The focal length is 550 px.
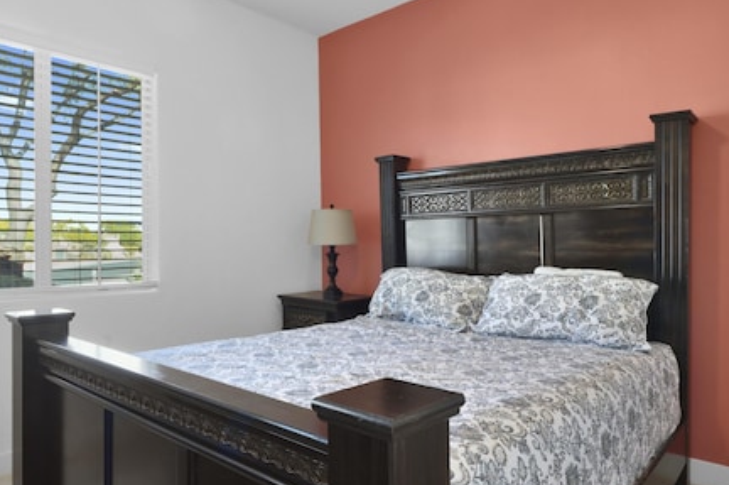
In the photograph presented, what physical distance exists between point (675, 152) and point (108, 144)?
3.03 meters

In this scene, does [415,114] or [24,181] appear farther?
[415,114]

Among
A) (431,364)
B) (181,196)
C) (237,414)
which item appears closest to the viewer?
(237,414)

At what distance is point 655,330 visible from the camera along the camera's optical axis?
8.27 ft

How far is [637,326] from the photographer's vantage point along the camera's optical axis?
228cm

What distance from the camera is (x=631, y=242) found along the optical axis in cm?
263

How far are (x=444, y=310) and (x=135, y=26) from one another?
8.02 ft

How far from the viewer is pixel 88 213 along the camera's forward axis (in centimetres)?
328

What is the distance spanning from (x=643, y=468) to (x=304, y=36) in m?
3.74

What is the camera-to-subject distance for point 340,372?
1.92m

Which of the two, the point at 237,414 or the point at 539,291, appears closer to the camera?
the point at 237,414

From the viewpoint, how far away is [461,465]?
1.08 meters

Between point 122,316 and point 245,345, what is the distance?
1.26 m

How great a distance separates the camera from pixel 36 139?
3084mm

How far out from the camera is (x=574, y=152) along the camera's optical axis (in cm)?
282

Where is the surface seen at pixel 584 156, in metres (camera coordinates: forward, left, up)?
(2.79, -1.14, 0.44)

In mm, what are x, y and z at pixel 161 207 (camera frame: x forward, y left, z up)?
(3533, 1223, 207)

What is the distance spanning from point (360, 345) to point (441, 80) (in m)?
1.99

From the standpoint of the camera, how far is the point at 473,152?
343 cm

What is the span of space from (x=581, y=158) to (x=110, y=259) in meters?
2.69

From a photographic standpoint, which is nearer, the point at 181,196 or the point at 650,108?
the point at 650,108

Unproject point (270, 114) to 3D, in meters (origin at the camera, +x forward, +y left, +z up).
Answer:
(4.14, 0.66, 0.92)

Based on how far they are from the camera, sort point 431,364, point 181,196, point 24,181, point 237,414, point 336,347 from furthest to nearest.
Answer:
point 181,196 → point 24,181 → point 336,347 → point 431,364 → point 237,414
